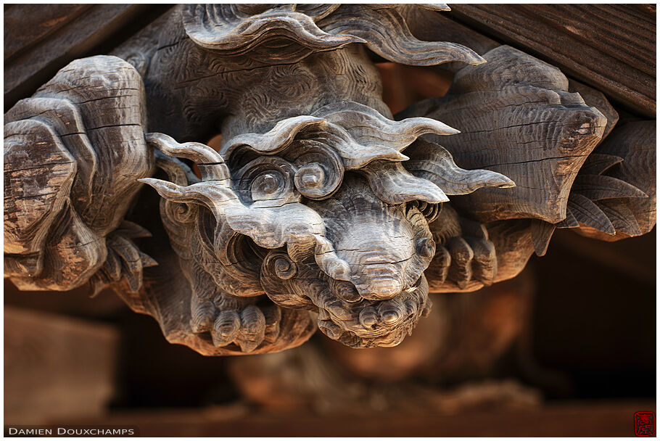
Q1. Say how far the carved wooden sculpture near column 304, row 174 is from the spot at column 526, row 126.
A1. 285 mm

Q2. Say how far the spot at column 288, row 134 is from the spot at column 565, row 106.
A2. 338 mm

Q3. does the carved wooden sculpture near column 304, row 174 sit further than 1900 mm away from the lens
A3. no

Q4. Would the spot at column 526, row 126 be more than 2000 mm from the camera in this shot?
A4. no

